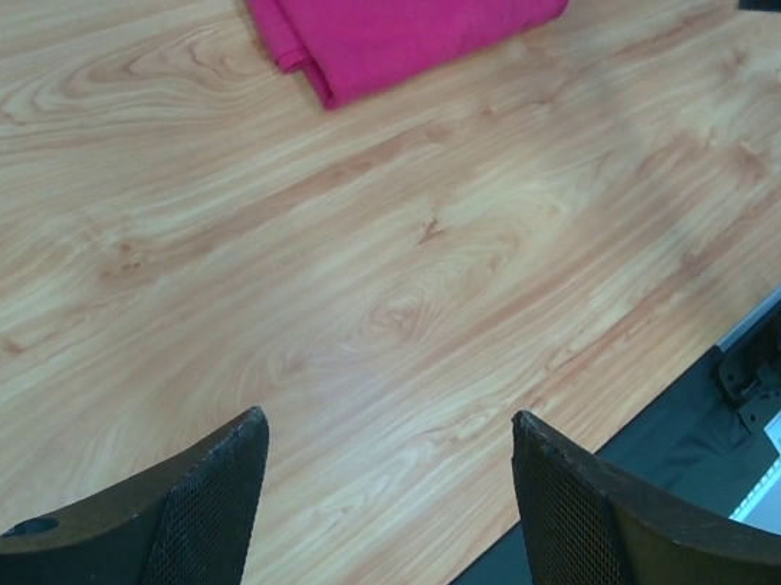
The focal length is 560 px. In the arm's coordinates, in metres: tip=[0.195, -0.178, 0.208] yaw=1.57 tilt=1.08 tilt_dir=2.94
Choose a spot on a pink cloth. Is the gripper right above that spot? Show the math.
Pink cloth: at (355, 49)
Going straight down, the gripper lands at: (272, 438)
Offset right in the picture ≈ 0.036 m
Offset up in the picture ≈ 0.246 m
Picture right, in the arm's axes = (cos(yaw), sin(yaw)) = (cos(1.57), sin(1.57)) = (0.001, 1.000)
Picture up, in the arm's axes = (-sin(yaw), cos(yaw)) = (-1.000, 0.001)
Move = offset right × picture right + offset up × picture up = 0.036 × (0.001, 1.000) + 0.246 × (-1.000, 0.001) = (-0.246, 0.036) m
Target = tip + move = (0.195, -0.178) + (-0.246, 0.036) = (-0.051, -0.142) m
Distance to move = √((-0.246)² + 0.036²) = 0.249 m
Lined up (within 0.02 m)? 0.249 ≥ 0.02, so no
